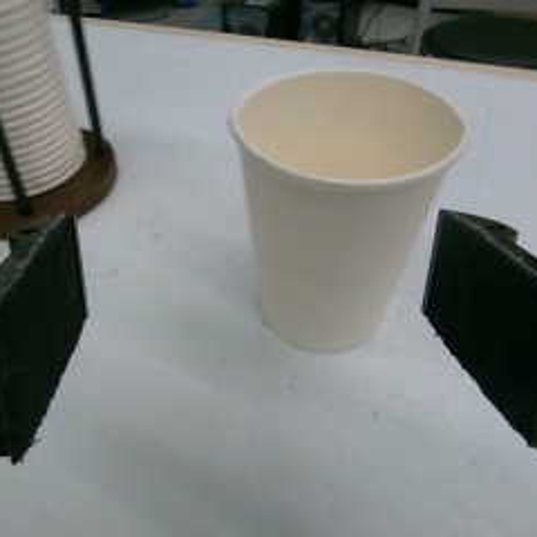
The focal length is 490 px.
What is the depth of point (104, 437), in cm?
17.5
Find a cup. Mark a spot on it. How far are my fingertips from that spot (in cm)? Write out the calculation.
Where the fingertips would meet: pixel (254, 305), depth ≈ 11.2 cm
Cup: pixel (347, 206), depth ≈ 14.0 cm
Ahead = object depth − fingertip depth = 14.0 − 11.2 = 2.8 cm
Right of the fingertips ≈ 2.9 cm
Down from the fingertips ≈ -2.6 cm
Distance = √(ahead² + right² + down²) = √(2.8² + 2.9² + (-2.6)²) = 4.8 cm
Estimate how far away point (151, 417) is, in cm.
18.0
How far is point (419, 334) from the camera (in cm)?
19.9
